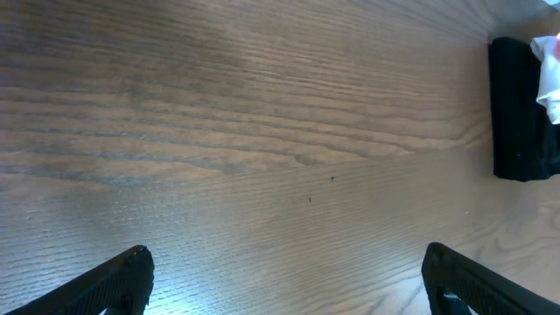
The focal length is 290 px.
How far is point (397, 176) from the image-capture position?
38.7cm

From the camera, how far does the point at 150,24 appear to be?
22.6 cm

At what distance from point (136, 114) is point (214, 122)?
6.2cm

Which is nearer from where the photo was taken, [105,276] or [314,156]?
[105,276]

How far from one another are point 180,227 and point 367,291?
0.806 ft

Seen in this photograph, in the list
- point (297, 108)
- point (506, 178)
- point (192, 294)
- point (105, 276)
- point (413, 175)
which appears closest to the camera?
point (105, 276)

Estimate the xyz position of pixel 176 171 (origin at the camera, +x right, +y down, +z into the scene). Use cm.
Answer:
(-8.7, 1.1, 23.4)

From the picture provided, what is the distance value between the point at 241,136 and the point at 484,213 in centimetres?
49.9

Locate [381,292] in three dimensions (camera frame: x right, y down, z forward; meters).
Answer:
(0.127, 0.173, 0.363)

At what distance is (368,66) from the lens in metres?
0.363

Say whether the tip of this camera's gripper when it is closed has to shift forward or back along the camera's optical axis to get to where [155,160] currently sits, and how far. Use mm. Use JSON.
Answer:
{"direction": "forward", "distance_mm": 130}

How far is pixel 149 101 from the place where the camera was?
0.736ft

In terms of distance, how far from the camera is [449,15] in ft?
1.555

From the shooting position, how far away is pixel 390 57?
1.270 ft

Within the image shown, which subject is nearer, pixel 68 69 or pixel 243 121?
pixel 68 69

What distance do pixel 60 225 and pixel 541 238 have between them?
91.1 centimetres

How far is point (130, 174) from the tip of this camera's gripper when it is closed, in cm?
16.7

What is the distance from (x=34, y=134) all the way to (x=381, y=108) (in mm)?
352

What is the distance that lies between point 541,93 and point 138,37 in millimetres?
586

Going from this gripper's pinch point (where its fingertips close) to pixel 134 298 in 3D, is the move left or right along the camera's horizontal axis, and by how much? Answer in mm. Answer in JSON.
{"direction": "left", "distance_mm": 44}

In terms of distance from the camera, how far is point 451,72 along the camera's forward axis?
470 mm

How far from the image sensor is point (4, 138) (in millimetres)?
178

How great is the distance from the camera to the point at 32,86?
186 millimetres

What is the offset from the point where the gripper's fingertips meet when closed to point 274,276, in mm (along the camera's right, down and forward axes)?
(-7, 83, 185)

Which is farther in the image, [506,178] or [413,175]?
[506,178]

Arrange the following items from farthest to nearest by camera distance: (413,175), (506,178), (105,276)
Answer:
(506,178) → (413,175) → (105,276)

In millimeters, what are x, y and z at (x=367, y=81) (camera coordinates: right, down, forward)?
(108, -97, 360)
